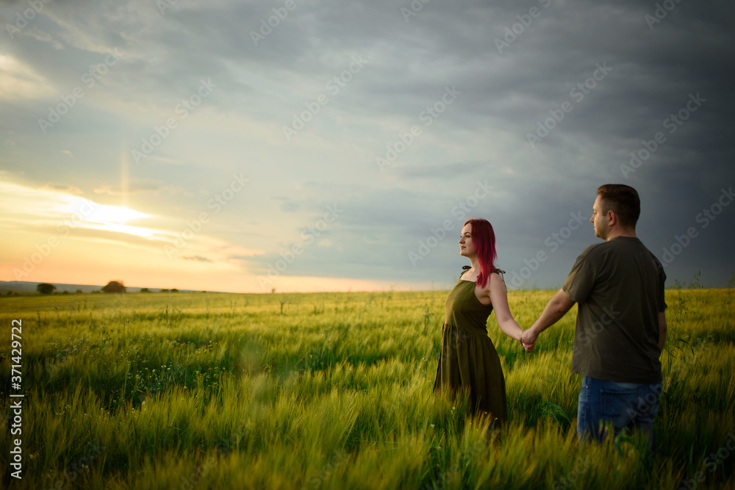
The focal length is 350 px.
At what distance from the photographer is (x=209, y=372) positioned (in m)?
6.12

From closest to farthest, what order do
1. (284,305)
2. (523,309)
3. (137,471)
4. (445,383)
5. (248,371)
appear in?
(137,471) → (445,383) → (248,371) → (523,309) → (284,305)

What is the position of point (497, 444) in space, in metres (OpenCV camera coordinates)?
(1.12, 1.70, 3.03)

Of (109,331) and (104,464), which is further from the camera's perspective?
(109,331)

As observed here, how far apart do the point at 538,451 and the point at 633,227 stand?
2056 millimetres

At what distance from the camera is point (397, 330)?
848 cm

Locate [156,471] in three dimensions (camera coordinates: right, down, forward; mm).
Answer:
(-1428, 1530, 2395)

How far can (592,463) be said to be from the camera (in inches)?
88.2

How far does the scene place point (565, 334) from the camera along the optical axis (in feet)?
27.5

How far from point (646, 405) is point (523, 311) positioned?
28.0ft

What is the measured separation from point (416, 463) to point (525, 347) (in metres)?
1.75

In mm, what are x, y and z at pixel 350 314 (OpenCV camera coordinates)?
(-564, 2280, 11570)

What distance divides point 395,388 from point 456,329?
993mm

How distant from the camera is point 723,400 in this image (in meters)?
4.48

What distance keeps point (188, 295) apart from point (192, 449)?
37642 millimetres

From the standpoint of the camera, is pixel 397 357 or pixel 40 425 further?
pixel 397 357

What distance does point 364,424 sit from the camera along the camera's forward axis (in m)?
3.49

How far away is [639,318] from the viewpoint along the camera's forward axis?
2861 mm

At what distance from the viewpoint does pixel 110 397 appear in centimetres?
490

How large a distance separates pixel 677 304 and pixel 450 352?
9.48 meters

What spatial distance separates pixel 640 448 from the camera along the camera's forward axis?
2.49 metres

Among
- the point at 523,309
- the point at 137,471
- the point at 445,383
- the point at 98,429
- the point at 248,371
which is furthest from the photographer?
the point at 523,309

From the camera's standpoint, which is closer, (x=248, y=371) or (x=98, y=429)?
(x=98, y=429)
